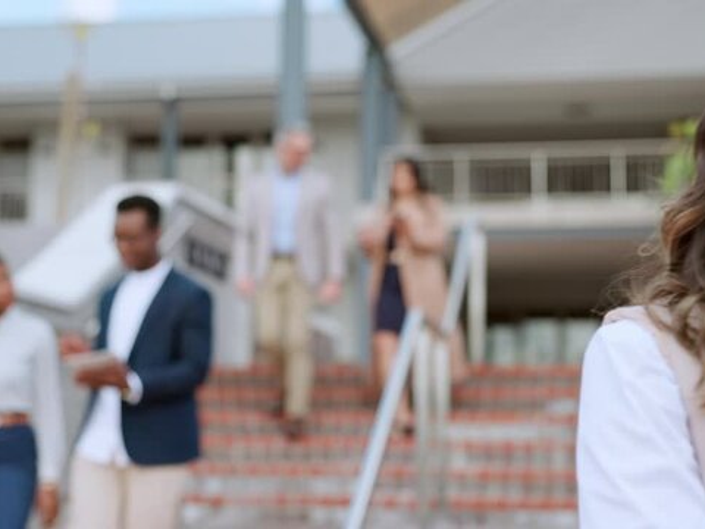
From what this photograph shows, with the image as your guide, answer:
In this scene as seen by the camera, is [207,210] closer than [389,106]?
Yes

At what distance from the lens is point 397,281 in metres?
8.70

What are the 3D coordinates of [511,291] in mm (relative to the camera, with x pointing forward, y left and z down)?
(22099, -2365, 403)

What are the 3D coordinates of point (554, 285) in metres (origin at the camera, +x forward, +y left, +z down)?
(21.62, -2.93, 0.31)

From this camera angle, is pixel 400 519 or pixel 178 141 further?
pixel 178 141

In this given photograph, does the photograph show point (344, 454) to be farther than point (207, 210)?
No

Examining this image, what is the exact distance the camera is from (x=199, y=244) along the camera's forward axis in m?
11.9

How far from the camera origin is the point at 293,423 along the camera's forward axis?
28.3ft

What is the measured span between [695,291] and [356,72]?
18831 millimetres

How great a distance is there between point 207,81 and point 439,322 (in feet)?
43.6

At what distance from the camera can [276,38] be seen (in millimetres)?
21494

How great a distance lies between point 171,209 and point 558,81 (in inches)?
344

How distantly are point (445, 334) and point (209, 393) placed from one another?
2241 millimetres

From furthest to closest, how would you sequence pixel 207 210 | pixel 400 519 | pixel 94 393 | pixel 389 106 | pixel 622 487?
pixel 389 106
pixel 207 210
pixel 400 519
pixel 94 393
pixel 622 487

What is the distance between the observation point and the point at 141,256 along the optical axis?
4.94 metres

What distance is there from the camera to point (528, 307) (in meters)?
23.0

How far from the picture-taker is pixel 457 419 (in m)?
8.93

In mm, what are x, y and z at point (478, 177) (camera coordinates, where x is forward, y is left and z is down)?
(21017, -1772, -1233)

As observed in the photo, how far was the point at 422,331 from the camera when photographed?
794 centimetres

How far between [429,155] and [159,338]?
1437 cm

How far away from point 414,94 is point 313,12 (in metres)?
3.30

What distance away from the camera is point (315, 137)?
21780mm

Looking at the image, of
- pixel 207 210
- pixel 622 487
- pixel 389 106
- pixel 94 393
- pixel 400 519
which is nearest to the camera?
pixel 622 487
